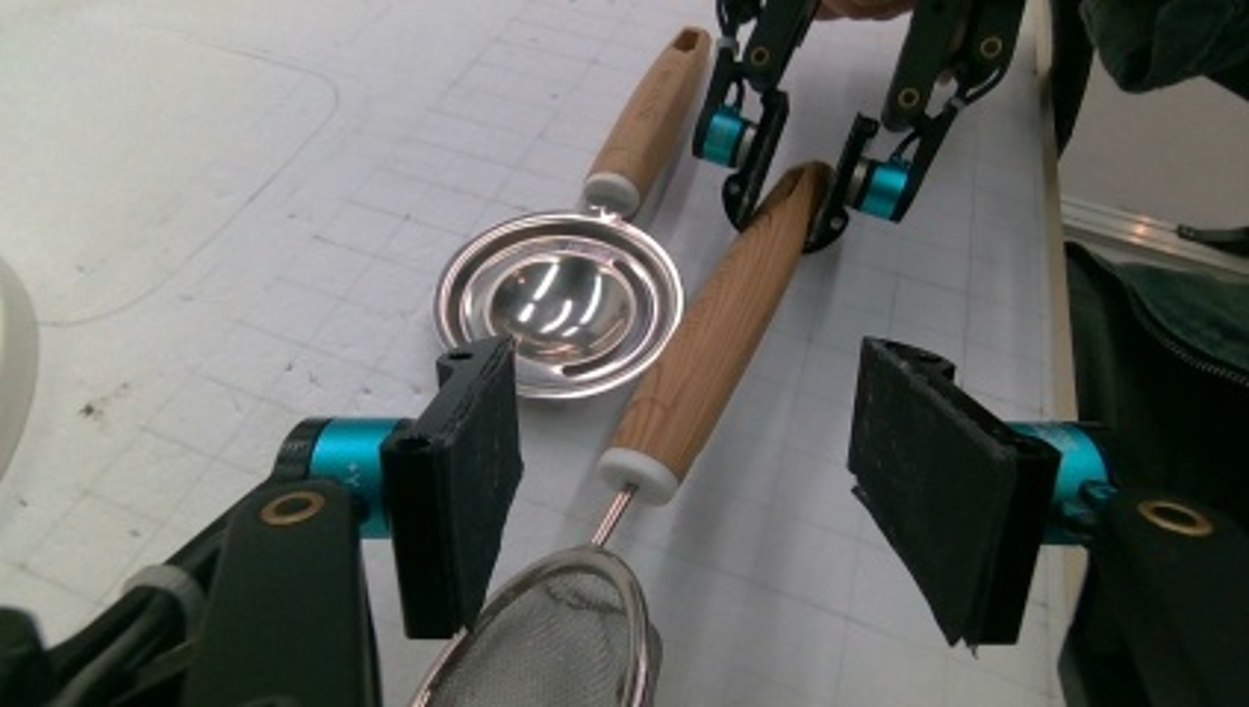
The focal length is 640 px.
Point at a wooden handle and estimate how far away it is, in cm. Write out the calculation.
Position in the image: (720, 340)
Edge pixels: (698, 295), (763, 331)
Span in pixels = √((763 − 698)² + (331 − 295)²) = 74 px
Physical span ≈ 1.8 cm
Distance from the camera = focal length × physical span / span in pixels = 640 × 1.8 / 74 = 15.6 cm
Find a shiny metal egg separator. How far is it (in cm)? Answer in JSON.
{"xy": [561, 301], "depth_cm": 19.1}
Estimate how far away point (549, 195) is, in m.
0.232
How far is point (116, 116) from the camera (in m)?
0.248
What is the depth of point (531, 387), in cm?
17.0
